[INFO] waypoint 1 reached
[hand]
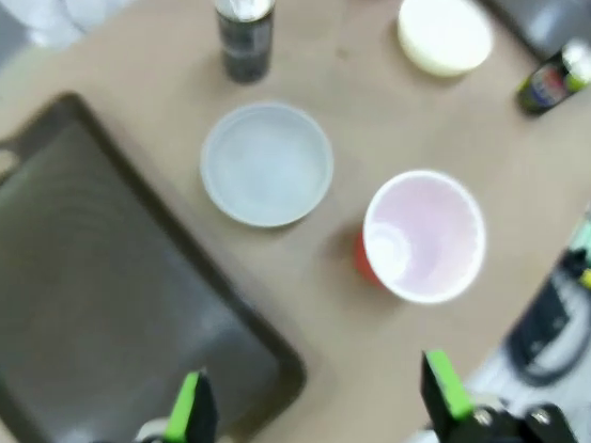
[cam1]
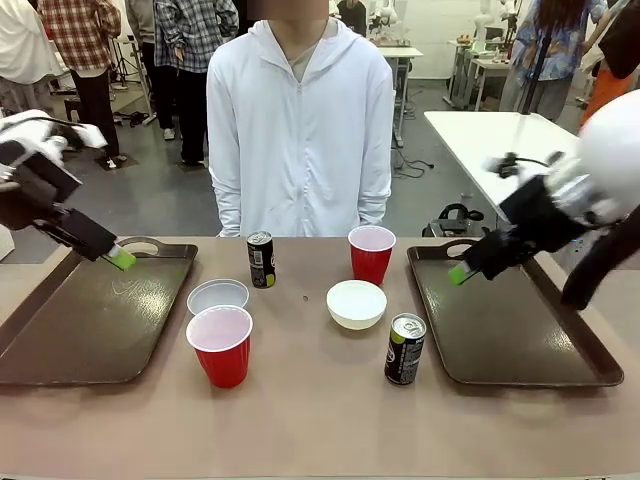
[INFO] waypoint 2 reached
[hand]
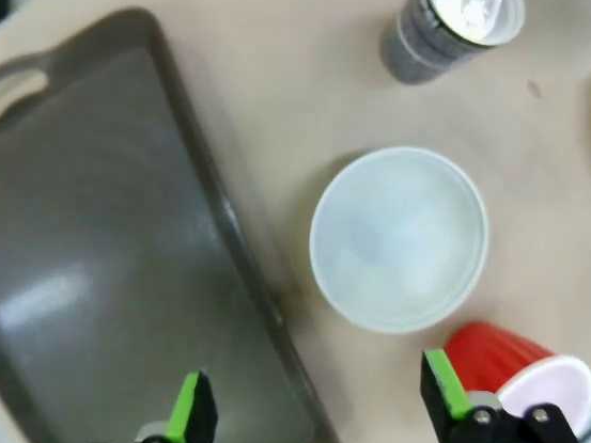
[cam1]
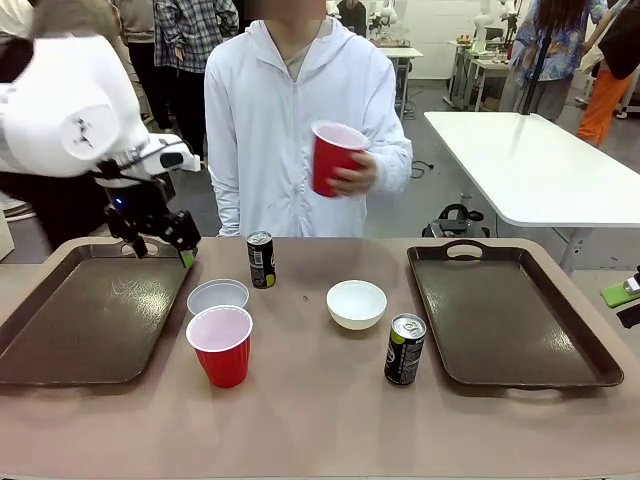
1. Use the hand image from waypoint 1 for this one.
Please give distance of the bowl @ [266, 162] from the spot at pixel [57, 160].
8.2 inches
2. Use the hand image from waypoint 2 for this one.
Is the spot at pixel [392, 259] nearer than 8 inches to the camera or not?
nope
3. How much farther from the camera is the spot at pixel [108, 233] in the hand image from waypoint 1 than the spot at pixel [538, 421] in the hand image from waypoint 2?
9.3 inches
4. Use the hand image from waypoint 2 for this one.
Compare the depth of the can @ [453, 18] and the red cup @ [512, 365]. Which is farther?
the red cup
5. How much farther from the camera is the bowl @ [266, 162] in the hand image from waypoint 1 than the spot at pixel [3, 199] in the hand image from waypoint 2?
4.5 inches
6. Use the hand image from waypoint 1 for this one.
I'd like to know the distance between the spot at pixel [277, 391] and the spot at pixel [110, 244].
7.7 inches
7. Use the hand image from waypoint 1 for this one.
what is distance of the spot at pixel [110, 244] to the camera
12.7 inches
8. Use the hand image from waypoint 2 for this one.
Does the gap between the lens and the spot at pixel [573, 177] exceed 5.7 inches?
yep
